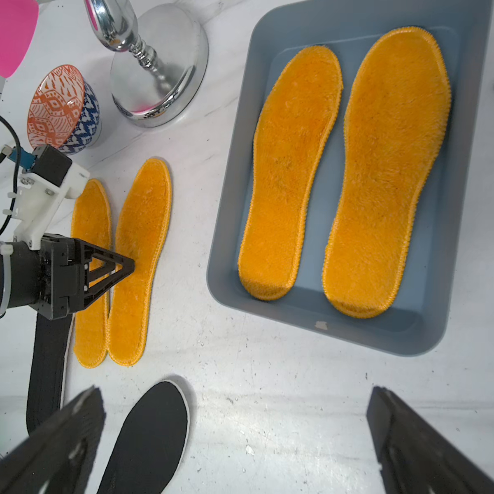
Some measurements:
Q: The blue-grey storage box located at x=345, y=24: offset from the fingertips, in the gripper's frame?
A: 9.8 cm right, 14.6 cm up, 25.5 cm forward.
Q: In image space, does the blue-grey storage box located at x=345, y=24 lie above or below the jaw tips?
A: Above.
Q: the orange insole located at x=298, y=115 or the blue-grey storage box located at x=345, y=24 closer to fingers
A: The orange insole.
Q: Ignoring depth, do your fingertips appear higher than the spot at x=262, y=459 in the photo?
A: Yes.
